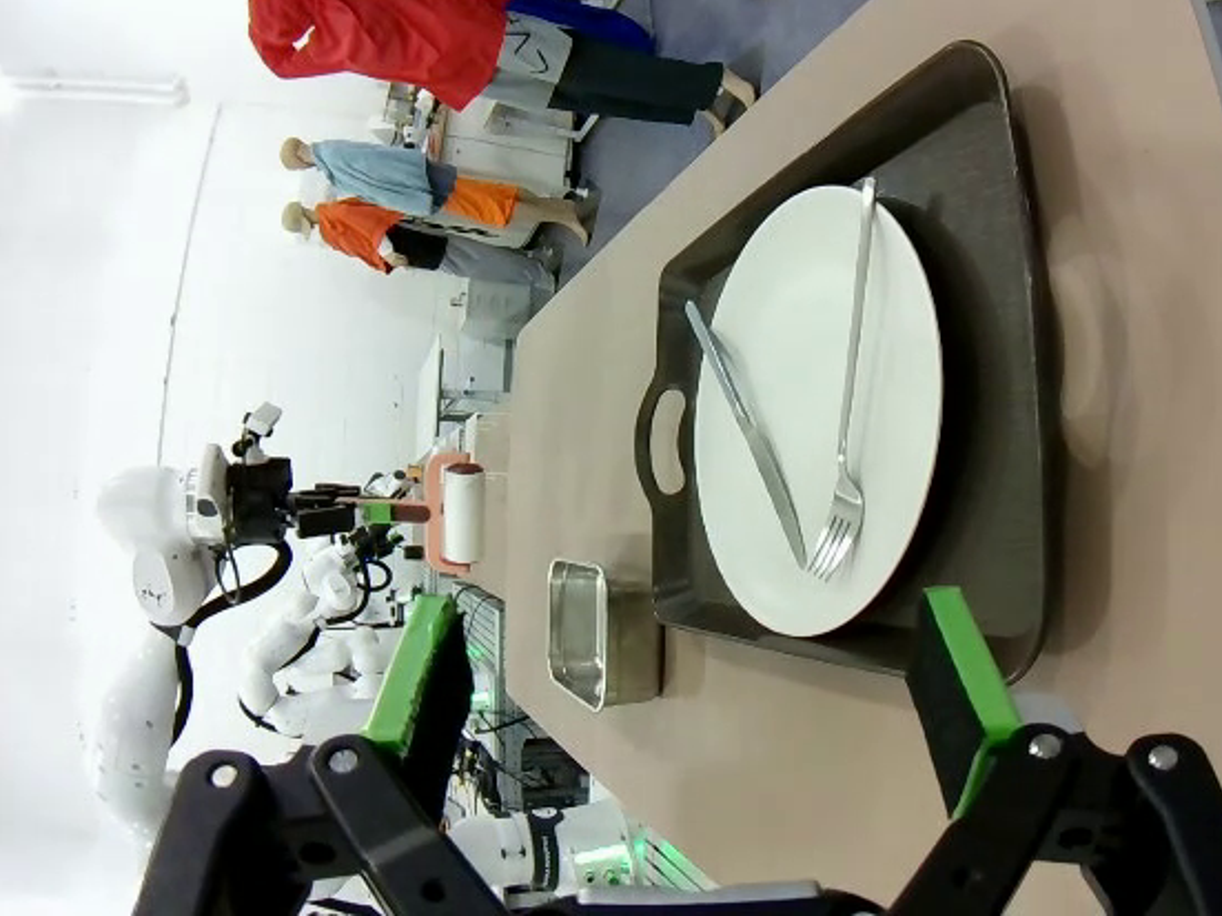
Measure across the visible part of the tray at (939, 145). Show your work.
Actual size ≈ 29.6 cm
Opposite edges: (847, 123), (847, 664)
Size in pixels = 664 − 123 = 541 px
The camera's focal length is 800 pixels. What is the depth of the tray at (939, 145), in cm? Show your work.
Distance = focal length × actual size / size in pixels = 800 × 29.6 / 541 = 43.8 cm
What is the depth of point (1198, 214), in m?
0.260
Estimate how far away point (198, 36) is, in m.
3.033
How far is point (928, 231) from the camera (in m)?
0.405
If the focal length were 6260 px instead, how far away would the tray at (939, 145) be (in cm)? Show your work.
Distance = focal length × actual size / size in pixels = 6260 × 29.6 / 541 = 342.5 cm
